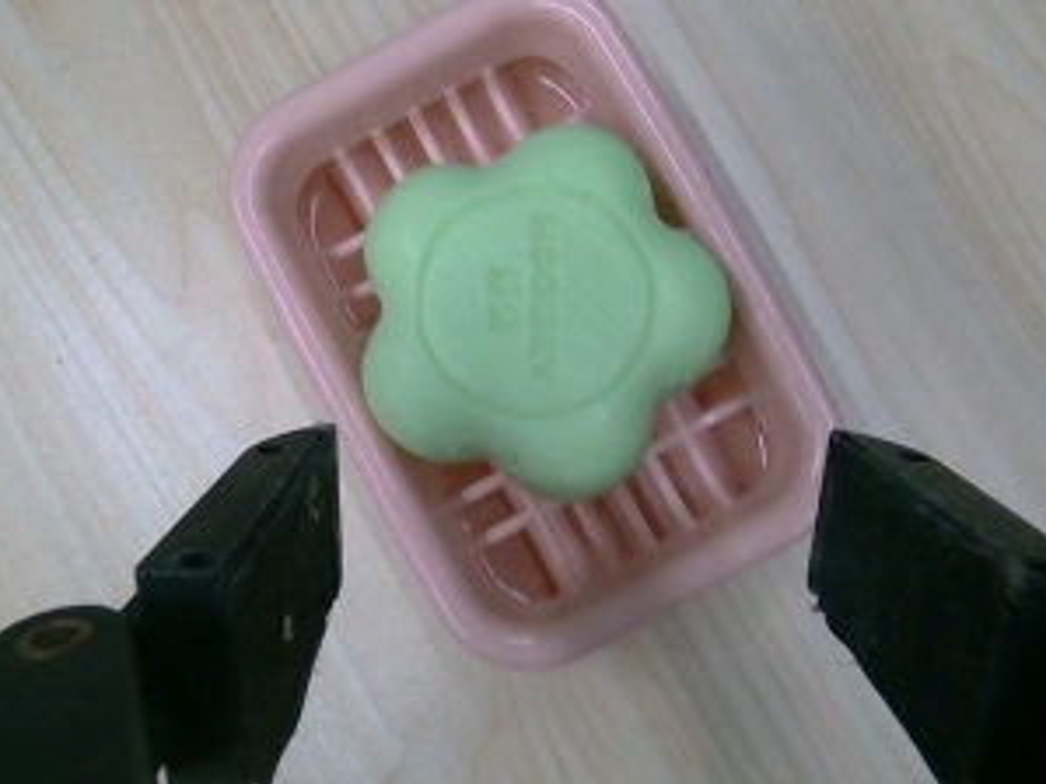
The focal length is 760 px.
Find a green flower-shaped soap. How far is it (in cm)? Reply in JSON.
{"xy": [557, 302], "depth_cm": 12.5}
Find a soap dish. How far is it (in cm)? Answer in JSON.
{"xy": [547, 572], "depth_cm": 15.2}
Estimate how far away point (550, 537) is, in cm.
15.4
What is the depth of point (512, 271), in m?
0.12
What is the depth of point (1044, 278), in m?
0.17
